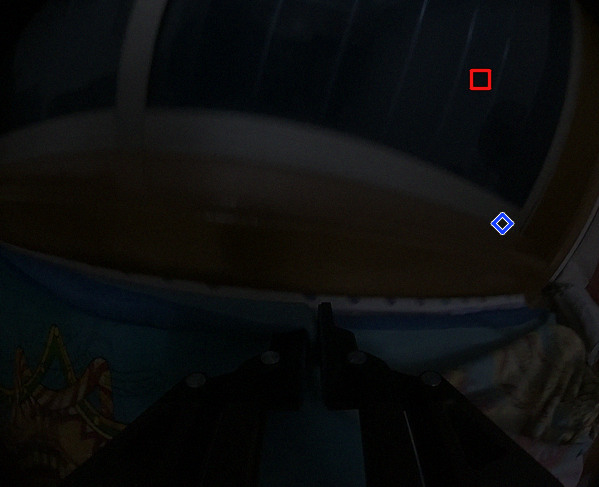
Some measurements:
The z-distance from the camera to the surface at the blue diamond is 37.9 centimetres.
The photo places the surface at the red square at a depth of 21.8 centimetres.
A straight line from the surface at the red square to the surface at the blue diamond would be 30.4 centimetres long.
